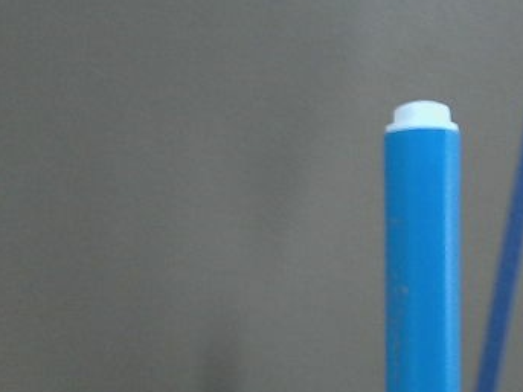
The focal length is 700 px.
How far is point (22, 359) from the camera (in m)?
0.297
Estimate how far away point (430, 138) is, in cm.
13.9
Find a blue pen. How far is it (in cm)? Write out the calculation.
Location: (423, 150)
Edges: (386, 343), (459, 343)
Apparent span = 459 - 386 = 73 px
Real span ≈ 1.5 cm
Distance = focal length * real span / apparent span = 700 * 1.5 / 73 = 14.4 cm
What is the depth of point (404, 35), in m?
0.322
